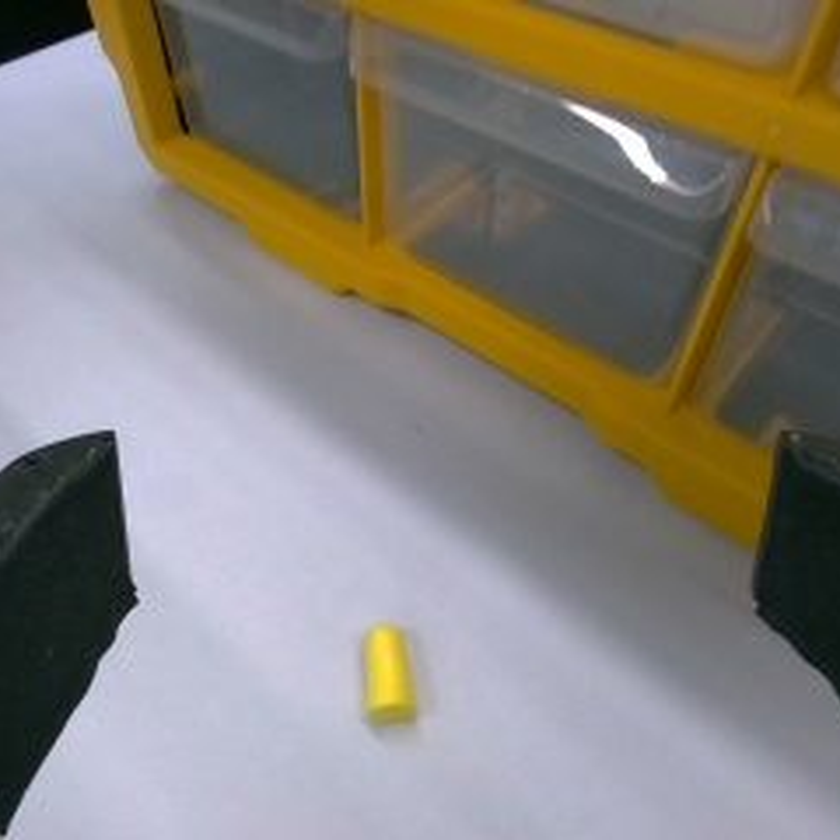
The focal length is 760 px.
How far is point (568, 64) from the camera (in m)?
0.17
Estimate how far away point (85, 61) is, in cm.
43.7
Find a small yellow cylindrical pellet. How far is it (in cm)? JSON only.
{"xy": [386, 673], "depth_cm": 18.6}
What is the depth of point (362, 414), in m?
0.25
